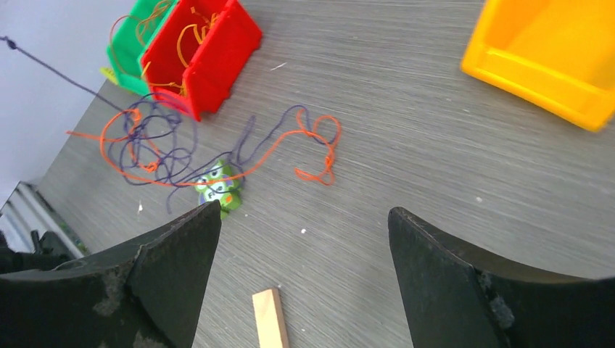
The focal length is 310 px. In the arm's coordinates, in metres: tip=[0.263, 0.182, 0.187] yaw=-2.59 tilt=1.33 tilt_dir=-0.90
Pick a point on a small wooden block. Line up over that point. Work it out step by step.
Small wooden block: pixel (265, 300)
Where the gripper would land: (384, 263)
Offset right in the picture ≈ -0.120 m
Offset up in the picture ≈ -0.032 m
Picture right, in the arm's axes = (cos(yaw), sin(yaw)) = (cos(-2.59), sin(-2.59)) = (-0.852, -0.524)
Picture up, in the arm's axes = (-sin(yaw), cos(yaw)) = (0.524, -0.852)
Move = offset right · picture right + offset up · picture up = -0.120 · (-0.852, -0.524) + (-0.032) · (0.524, -0.852) = (0.085, 0.090) m
Goal = tip + move = (0.263, 0.182) + (0.085, 0.090) = (0.348, 0.272) m
Length of the move = √(0.085² + 0.090²) = 0.124 m
Already lined up (within 0.02 m)? 0.124 ≥ 0.02, so no
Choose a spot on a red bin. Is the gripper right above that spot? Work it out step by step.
Red bin: pixel (197, 83)
Where the gripper would land: (384, 263)
Offset right in the picture ≈ -0.211 m
Offset up in the picture ≈ 0.234 m
Picture right, in the arm's axes = (cos(yaw), sin(yaw)) = (cos(-2.59), sin(-2.59)) = (-0.852, -0.524)
Picture up, in the arm's axes = (-sin(yaw), cos(yaw)) = (0.524, -0.852)
Move = offset right · picture right + offset up · picture up = -0.211 · (-0.852, -0.524) + 0.234 · (0.524, -0.852) = (0.302, -0.089) m
Goal = tip + move = (0.263, 0.182) + (0.302, -0.089) = (0.565, 0.093) m
Length of the move = √(0.302² + (-0.089)²) = 0.315 m
Lined up (within 0.02 m)? 0.315 ≥ 0.02, so no
